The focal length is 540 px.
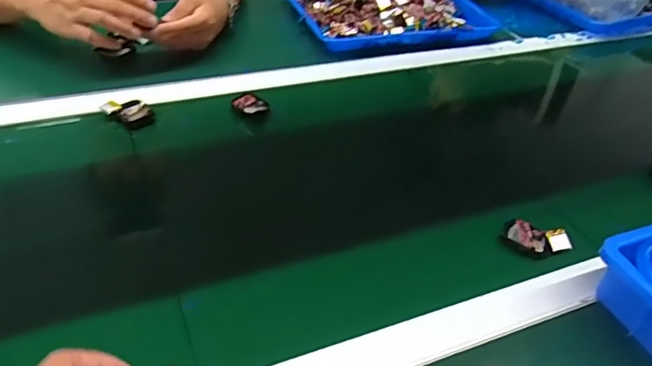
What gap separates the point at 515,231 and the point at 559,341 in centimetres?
12.3

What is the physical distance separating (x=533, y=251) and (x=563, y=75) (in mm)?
2020

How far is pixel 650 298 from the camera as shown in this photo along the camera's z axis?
432mm

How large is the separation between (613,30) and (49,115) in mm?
974

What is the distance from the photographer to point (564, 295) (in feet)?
1.771

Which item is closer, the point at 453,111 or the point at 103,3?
the point at 103,3

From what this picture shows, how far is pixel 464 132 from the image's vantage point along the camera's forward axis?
60.26 inches

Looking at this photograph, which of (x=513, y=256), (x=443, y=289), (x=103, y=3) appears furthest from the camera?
(x=103, y=3)

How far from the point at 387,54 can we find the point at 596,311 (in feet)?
1.688

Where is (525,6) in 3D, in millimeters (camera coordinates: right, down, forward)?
(388, -345, 1052)

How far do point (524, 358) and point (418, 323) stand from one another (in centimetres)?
23.7

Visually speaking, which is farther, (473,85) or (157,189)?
(473,85)

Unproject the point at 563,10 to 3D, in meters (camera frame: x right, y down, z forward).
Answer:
(0.441, -0.321, 1.007)

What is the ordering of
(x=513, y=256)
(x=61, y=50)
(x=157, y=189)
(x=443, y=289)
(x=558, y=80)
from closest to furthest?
1. (x=513, y=256)
2. (x=443, y=289)
3. (x=61, y=50)
4. (x=157, y=189)
5. (x=558, y=80)

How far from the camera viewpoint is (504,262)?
21.52 inches

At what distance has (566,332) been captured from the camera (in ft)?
1.542

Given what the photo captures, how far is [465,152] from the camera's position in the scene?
1562mm

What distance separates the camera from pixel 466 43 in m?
0.919

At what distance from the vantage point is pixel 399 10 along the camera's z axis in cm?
87.4

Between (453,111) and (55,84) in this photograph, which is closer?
(55,84)

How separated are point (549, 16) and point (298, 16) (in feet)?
1.633

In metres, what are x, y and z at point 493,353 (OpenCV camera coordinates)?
(0.133, 0.135, 0.434)

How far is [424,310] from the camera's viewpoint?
0.605m
